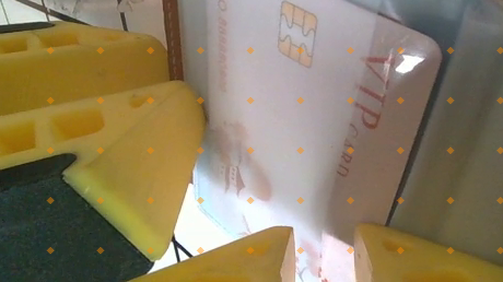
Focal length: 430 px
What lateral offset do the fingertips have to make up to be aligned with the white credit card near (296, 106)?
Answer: 6 mm left.
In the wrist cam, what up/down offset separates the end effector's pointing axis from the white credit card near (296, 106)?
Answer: 29 mm up.
